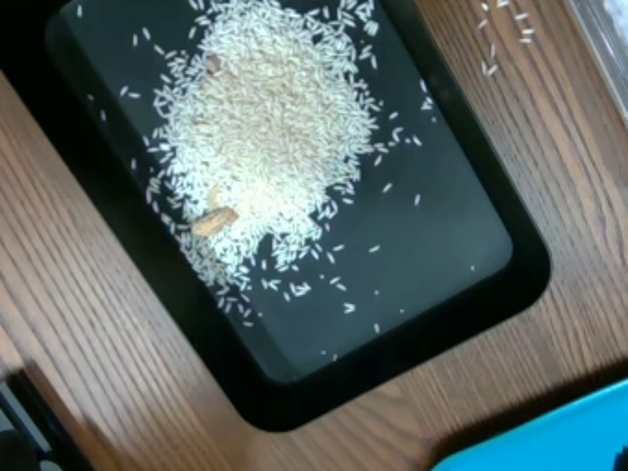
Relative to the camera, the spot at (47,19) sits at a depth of 33.1 cm.
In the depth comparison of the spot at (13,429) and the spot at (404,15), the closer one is the spot at (404,15).
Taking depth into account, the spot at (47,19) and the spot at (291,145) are 14.8 cm apart.
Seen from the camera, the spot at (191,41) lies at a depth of 32.7 cm.
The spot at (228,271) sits 35.4 cm from the camera.
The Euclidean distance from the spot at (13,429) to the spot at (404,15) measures 33.8 cm.
